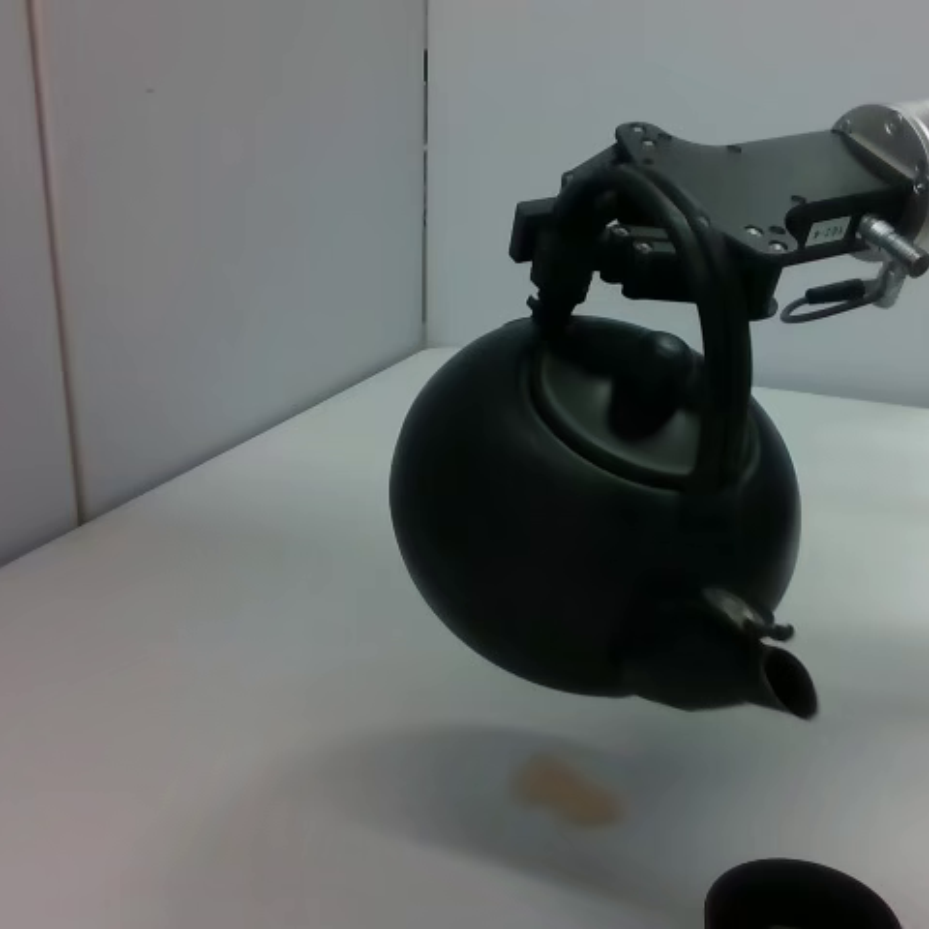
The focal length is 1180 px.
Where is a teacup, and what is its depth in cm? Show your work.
Pixel: (802, 900)
Opposite edges: (707, 893), (875, 893)
Apparent span = 875 − 707 = 168 px
Real span ≈ 4.8 cm
Depth = focal length × real span / apparent span = 1180 × 4.8 / 168 = 33.7 cm
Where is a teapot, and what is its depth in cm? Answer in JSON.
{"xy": [589, 544], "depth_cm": 32.0}
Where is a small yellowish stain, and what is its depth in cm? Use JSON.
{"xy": [560, 786], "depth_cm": 41.3}
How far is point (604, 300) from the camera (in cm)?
91.5
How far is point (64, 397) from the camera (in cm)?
59.2
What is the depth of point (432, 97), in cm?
90.1
